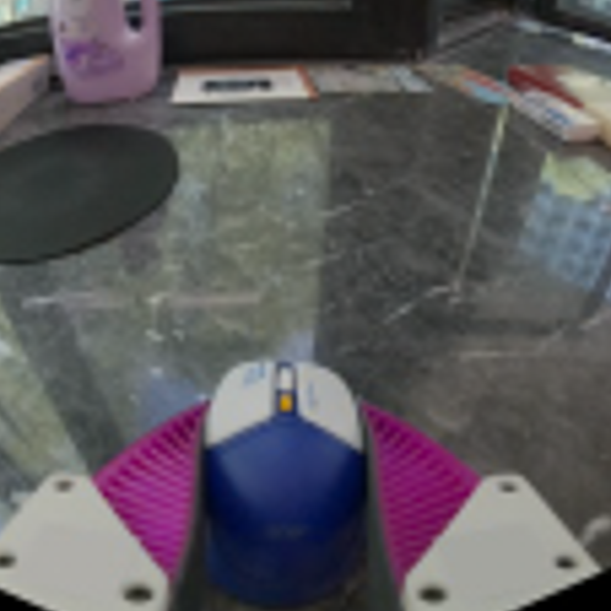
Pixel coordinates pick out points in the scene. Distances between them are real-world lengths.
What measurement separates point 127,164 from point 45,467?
0.894 feet

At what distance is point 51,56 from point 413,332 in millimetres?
570

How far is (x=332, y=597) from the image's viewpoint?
0.156 m

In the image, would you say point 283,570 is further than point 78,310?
No

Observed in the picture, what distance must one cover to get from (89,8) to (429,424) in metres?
0.494

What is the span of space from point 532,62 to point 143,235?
2.505ft

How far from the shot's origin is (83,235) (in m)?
0.297

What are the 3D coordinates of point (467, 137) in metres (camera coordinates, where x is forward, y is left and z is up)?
(0.437, -0.166, 0.164)

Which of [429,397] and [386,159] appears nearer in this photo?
[429,397]

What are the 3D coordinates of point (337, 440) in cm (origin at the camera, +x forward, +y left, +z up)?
(13.2, -0.9, -3.9)

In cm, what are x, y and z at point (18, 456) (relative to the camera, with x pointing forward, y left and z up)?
(18.2, 13.0, -7.6)

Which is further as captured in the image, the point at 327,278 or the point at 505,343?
the point at 327,278

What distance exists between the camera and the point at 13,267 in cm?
27.2

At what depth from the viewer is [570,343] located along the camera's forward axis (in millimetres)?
249

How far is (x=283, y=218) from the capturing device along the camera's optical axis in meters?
0.323

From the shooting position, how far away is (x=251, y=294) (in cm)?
26.9

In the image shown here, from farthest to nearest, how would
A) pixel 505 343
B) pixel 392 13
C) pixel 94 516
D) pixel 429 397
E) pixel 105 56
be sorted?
pixel 392 13
pixel 105 56
pixel 505 343
pixel 429 397
pixel 94 516

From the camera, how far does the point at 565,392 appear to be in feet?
0.737

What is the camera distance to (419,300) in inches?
10.73

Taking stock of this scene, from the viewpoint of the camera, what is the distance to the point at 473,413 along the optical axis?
0.714ft

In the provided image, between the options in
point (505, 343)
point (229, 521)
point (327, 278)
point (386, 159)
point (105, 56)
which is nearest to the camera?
point (229, 521)

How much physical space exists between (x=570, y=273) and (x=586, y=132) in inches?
11.01

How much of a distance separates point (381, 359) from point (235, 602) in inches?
5.48
